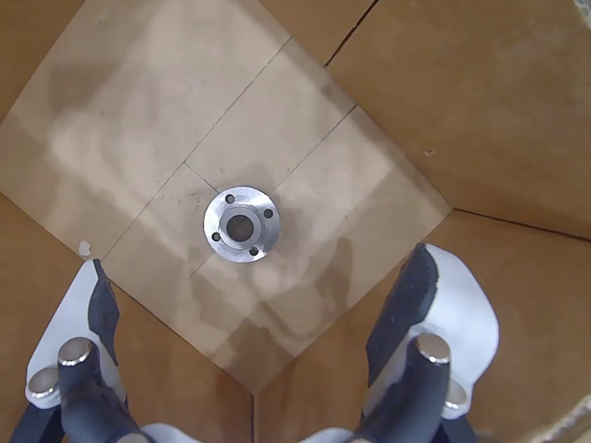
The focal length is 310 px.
depth of the round metal flange at (241, 221): 21cm
width of the round metal flange at (241, 221): 5cm
